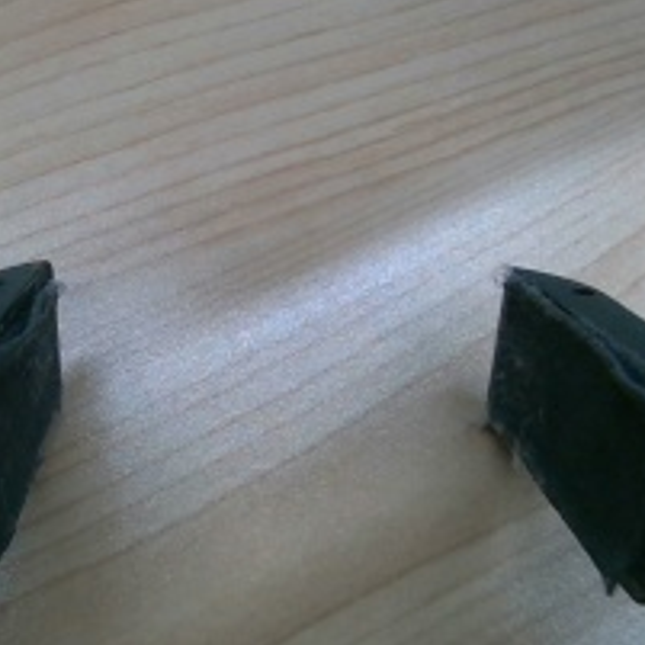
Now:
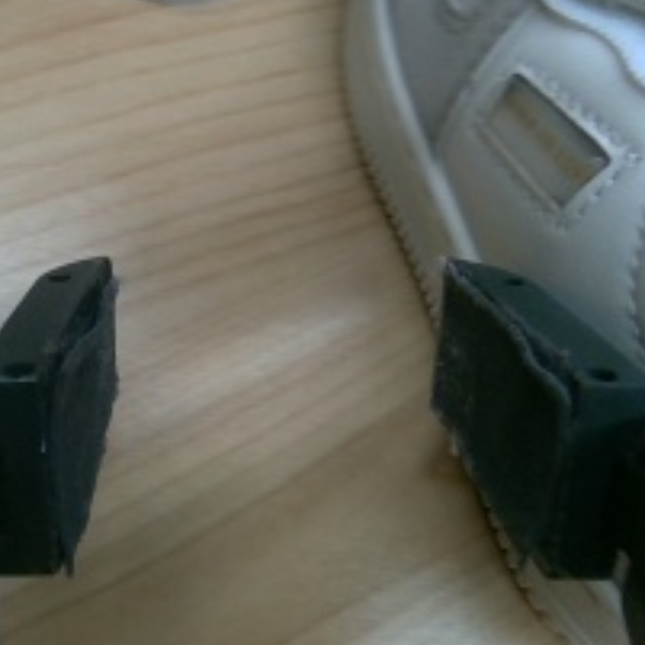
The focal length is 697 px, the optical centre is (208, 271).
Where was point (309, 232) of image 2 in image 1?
[343, 183]
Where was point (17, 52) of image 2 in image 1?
[40, 37]
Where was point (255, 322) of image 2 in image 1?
[284, 276]
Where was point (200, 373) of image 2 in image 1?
[224, 330]
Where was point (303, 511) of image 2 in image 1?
[343, 475]
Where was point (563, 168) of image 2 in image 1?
moved
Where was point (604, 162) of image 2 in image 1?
moved
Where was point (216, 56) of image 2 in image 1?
[240, 23]
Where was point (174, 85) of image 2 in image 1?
[197, 53]
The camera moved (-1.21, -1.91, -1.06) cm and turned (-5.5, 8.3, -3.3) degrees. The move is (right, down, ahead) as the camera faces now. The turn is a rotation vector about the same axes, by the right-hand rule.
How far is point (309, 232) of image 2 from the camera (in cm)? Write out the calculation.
In image 1: (343, 183)
Lens distortion: small
Without the rotation = (343, 183) rotated by (5.5, -8.3, 3.3) degrees = (248, 121)
Parallax in y = 121 - 232 = -111 px
Pixels from centre = 121 - 271 = -150 px
Depth = (focal length * move down - pixels from centre * move ahead) / parallax = (697 * (-1.91) - (-150) * (-1.06)) / (-111) = (-1331.27 - 159) / (-111) = -1490.27 / (-111) = 13.4 cm
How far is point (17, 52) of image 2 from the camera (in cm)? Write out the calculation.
In image 1: (40, 37)
Lens distortion: small
Without the rotation = (40, 37) rotated by (5.5, -8.3, 3.3) degrees = (-63, -67)
Parallax in y = -67 - 52 = -119 px
Pixels from centre = -67 - 271 = -338 px
Depth = (focal length * move down - pixels from centre * move ahead) / parallax = (697 * (-1.91) - (-338) * (-1.06)) / (-119) = (-1331.27 - 358.28) / (-119) = -1689.55 / (-119) = 14.2 cm
